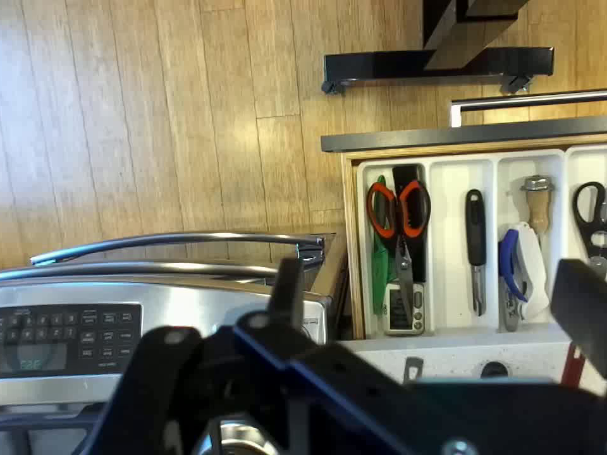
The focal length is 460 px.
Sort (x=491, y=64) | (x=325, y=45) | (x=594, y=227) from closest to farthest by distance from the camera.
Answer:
(x=594, y=227)
(x=491, y=64)
(x=325, y=45)

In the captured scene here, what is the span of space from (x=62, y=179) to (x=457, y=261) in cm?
139.1

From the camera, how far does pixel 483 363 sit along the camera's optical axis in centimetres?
54.5

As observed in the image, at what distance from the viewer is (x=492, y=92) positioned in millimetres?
1341

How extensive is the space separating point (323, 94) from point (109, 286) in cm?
99.1

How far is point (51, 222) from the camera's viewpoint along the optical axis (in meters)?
1.626

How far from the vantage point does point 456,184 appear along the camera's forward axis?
669 millimetres

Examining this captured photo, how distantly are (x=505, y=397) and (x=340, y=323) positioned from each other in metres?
0.581

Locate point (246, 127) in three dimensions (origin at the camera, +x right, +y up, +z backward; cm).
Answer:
(-17.6, 31.5, -148.4)

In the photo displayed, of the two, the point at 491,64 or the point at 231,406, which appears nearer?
the point at 231,406

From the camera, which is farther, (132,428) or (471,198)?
(471,198)

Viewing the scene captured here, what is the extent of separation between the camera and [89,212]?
160.6 cm

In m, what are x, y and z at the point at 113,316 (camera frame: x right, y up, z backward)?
(-0.241, -0.114, -0.611)

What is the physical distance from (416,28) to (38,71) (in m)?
1.191

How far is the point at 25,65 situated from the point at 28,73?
1.00 inches

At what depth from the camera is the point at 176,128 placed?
4.988 ft

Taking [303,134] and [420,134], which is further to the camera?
[303,134]

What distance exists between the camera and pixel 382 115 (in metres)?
1.408

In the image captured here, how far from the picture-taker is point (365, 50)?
1.380m

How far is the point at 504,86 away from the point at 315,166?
61.8 centimetres

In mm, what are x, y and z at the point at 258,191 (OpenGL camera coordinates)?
(-144, 116, -1515)

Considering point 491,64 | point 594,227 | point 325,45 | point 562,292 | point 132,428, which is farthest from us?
point 325,45

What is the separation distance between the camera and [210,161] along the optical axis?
1.523m
